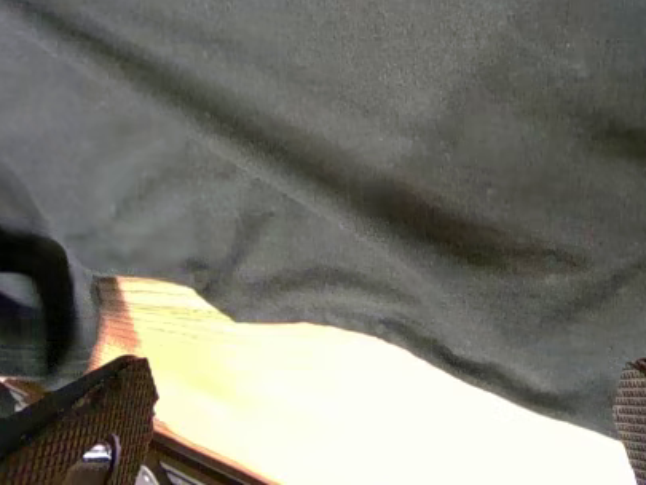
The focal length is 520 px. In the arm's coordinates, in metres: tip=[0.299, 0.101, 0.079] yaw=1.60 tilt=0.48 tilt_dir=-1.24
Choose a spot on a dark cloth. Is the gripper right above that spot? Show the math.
Dark cloth: pixel (493, 136)
Spot straight below the gripper: (512, 171)
Error right in the image ≈ -0.007 m
Error up in the image ≈ 0.010 m
Image right, in the arm's axes = (cos(yaw), sin(yaw)) = (cos(1.60), sin(1.60)) = (-0.029, 1.000)
Image up, in the arm's axes = (-sin(yaw), cos(yaw)) = (-1.000, -0.029)
Move = error right * image right + error up * image up = -0.007 * (-0.029, 1.000) + 0.010 * (-1.000, -0.029) = (-0.010, -0.007) m
Target = tip + move = (0.299, 0.101) + (-0.010, -0.007) = (0.289, 0.094) m
Distance to move = sqrt((-0.010)^2 + (-0.007)^2) = 0.012 m
Lined up (within 0.02 m)? 0.012 < 0.02, so yes
